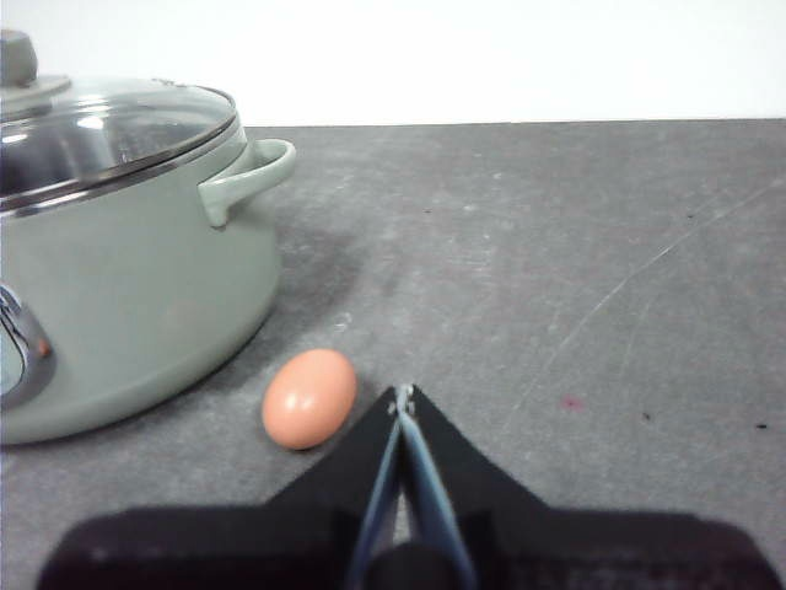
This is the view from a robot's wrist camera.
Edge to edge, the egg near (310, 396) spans 5.7 cm.
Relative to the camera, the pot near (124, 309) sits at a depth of 26.7 cm.
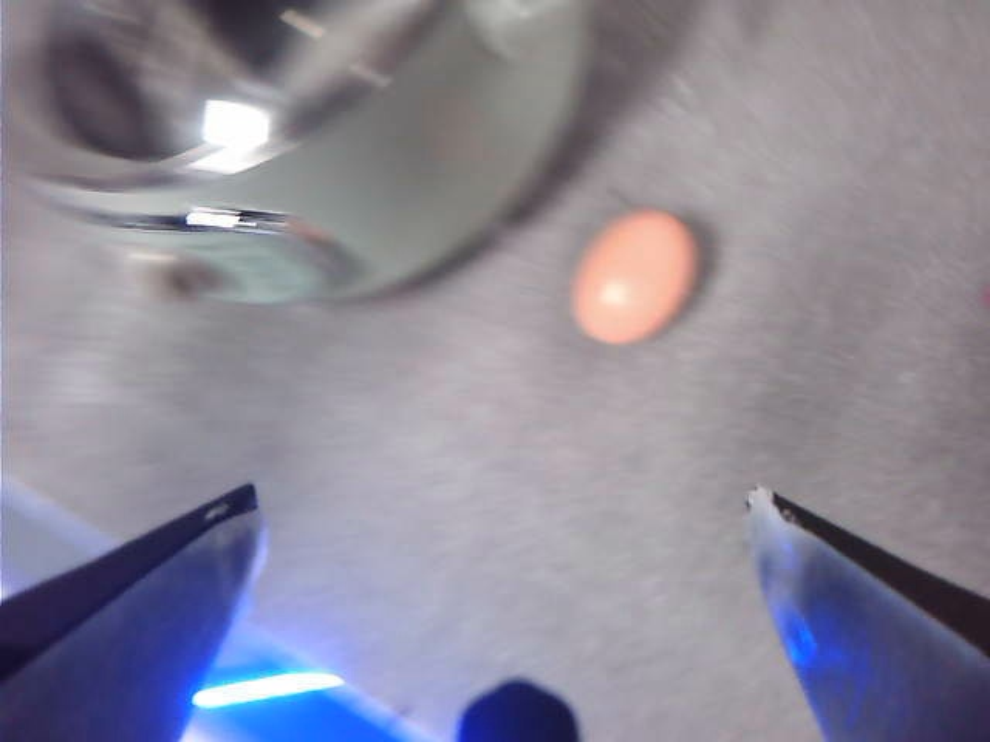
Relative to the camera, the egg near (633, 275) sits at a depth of 28.2 cm.
